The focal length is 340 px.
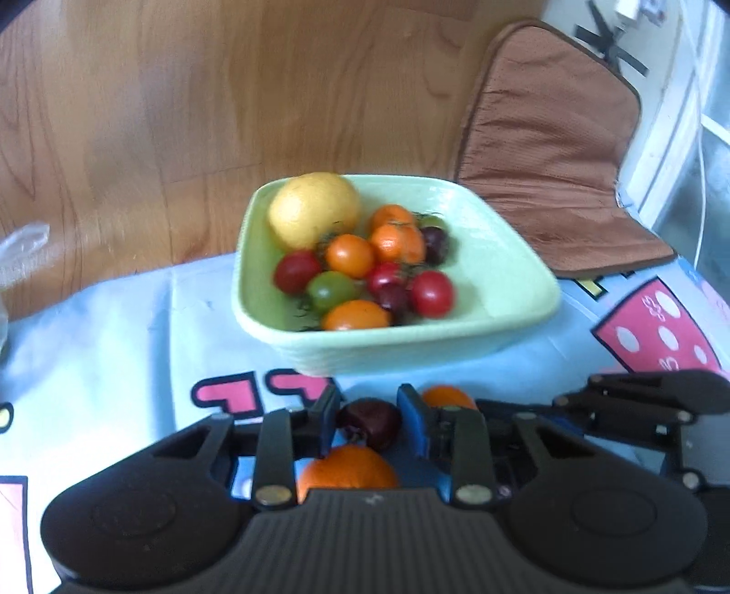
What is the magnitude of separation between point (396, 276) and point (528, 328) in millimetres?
87

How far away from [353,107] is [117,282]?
0.242 metres

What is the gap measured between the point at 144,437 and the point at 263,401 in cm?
6.8

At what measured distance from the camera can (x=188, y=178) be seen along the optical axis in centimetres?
23.8

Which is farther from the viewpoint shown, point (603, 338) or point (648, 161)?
point (648, 161)

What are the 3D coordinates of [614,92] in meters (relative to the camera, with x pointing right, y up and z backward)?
(0.329, 0.302, -0.302)

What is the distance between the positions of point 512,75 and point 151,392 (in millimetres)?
394

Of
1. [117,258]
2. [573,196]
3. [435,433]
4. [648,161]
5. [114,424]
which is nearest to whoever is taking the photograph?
[435,433]

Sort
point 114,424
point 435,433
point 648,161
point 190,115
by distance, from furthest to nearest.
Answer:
1. point 648,161
2. point 190,115
3. point 114,424
4. point 435,433

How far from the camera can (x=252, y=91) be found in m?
0.206

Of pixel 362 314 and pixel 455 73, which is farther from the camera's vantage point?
pixel 455 73

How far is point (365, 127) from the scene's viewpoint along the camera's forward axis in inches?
10.80

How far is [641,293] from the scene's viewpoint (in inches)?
11.00

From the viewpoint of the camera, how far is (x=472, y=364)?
0.643 ft

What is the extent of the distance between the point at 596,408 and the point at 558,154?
14.37 inches

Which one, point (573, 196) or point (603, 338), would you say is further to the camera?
point (573, 196)

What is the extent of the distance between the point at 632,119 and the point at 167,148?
62.2 centimetres

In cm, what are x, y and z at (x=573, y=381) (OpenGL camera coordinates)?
(13.2, -4.4, -19.4)

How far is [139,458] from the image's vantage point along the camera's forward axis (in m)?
0.061

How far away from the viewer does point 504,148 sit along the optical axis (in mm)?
322

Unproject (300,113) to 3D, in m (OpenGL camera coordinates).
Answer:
(-0.060, 0.164, -0.240)

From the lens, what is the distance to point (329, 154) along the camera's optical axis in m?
0.282

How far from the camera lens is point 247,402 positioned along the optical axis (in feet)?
0.531
